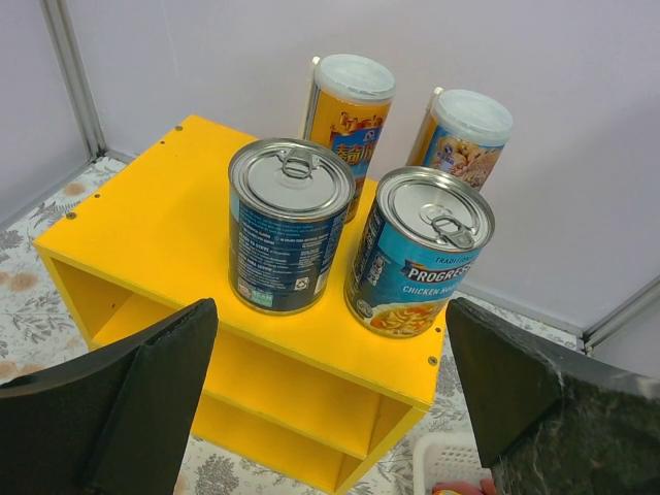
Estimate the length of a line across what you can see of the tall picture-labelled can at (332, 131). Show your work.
Physical span ≈ 6.4 cm
Edges: (305, 122), (375, 145)
Apparent span = √((375 - 305)² + (145 - 122)²) = 74 px
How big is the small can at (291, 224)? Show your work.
Physical span ≈ 13.4 cm
Edges: (291, 139), (291, 312)
Apparent span = 312 - 139 = 173 px
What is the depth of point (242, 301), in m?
0.325
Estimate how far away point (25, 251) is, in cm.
71.2
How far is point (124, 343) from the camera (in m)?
0.099
